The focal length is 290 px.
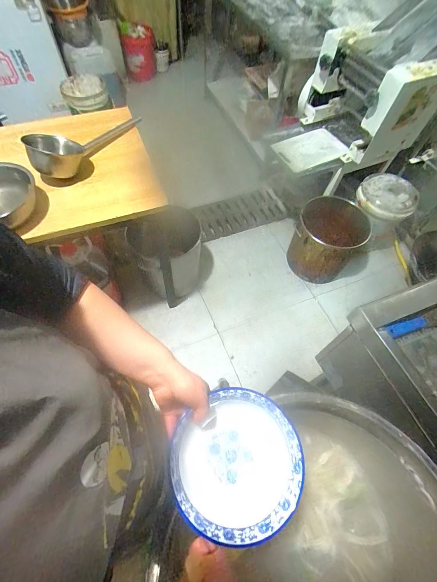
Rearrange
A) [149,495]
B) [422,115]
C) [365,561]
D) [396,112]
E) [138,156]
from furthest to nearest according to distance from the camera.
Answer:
[422,115]
[396,112]
[138,156]
[365,561]
[149,495]

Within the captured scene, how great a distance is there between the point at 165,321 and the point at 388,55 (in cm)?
171.6

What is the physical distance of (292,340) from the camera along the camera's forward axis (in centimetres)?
160.0

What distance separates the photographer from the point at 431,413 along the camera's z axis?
65.7 cm

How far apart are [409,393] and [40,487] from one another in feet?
2.547

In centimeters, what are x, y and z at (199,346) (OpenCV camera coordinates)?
(-9.7, 28.1, 144.7)

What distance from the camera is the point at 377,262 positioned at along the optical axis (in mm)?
1823

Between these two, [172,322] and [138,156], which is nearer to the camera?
[138,156]

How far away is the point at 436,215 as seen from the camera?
1.678 meters

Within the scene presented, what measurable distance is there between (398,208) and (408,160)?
12.90 inches

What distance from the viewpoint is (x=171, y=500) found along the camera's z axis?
15.55 inches

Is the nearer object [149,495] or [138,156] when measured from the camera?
[149,495]

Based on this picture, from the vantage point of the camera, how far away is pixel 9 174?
835 mm

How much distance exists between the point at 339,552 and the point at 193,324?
1020 millimetres

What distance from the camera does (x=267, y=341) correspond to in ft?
5.117

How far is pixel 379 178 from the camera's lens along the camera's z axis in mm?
1633

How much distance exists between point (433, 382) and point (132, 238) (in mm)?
1129

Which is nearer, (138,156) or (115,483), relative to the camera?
(115,483)

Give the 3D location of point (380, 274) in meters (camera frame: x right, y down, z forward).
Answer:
(1.014, -0.102, 1.789)

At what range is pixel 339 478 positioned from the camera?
2.297 ft

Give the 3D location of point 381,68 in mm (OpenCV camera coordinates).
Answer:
(815, -1111, 1423)

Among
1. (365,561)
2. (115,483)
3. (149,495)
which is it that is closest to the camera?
(115,483)

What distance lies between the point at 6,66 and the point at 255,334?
2057mm
